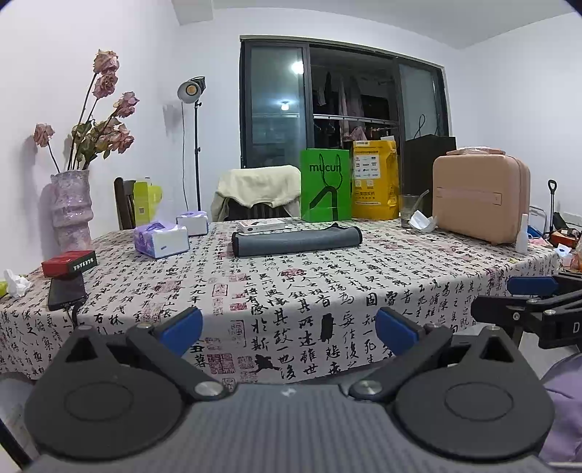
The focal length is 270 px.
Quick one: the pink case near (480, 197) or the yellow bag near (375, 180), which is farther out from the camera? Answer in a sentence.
Checking the yellow bag near (375, 180) against the pink case near (480, 197), the farther from the camera turns out to be the yellow bag.

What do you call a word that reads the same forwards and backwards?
A palindrome

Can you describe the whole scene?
A long table covered with a white cloth with a dark and reddish pattern stands in a white-walled room. On it are flowers, small boxes, a dark roll-shaped object, green and yellow packages and a pinkish-tan case. Behind it are a standing lamp and a dark-framed opening with clothes hanging inside, and black gripper parts fill the foreground.

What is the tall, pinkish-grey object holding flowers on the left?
It is a vase.

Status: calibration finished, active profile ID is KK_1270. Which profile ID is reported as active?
The active profile ID is KK_1270.

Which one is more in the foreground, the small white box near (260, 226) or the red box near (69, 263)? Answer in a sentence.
Of the red box near (69, 263) and the small white box near (260, 226), the one nearer the lens is the red box.

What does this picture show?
It shows a room with a large table under a patterned cloth, holding various items, with a dark gripper in the foreground.

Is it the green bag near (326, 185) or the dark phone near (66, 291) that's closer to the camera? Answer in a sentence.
Between the green bag near (326, 185) and the dark phone near (66, 291), the lens is nearest to the dark phone.

